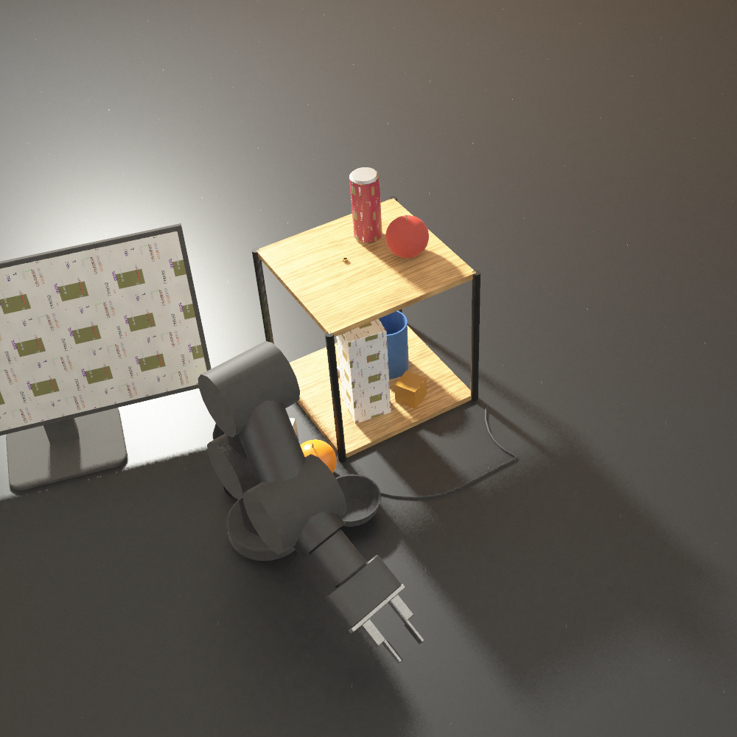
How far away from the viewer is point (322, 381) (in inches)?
85.09

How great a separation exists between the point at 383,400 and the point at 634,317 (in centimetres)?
59.4

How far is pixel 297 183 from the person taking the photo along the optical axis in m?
2.71

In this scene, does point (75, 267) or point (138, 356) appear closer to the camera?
point (75, 267)

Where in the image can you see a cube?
[410, 389]

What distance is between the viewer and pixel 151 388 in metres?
2.04

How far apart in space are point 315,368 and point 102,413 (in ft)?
1.40

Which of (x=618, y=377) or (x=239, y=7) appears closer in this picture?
(x=618, y=377)

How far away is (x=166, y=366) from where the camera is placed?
201.7cm

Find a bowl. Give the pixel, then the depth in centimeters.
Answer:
(359, 499), 194.0 centimeters

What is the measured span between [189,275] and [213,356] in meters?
0.38

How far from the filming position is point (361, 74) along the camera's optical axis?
122.66 inches

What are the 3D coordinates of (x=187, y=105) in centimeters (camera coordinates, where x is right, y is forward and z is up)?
(-50.7, 303.8, 73.9)

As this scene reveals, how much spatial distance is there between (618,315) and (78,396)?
1108 millimetres

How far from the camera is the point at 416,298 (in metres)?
1.87

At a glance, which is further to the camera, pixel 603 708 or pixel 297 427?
pixel 297 427

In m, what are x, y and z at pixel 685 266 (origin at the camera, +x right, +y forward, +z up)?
(0.699, 2.386, 0.225)

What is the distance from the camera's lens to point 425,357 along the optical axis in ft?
7.21

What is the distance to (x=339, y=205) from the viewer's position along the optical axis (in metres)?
2.63
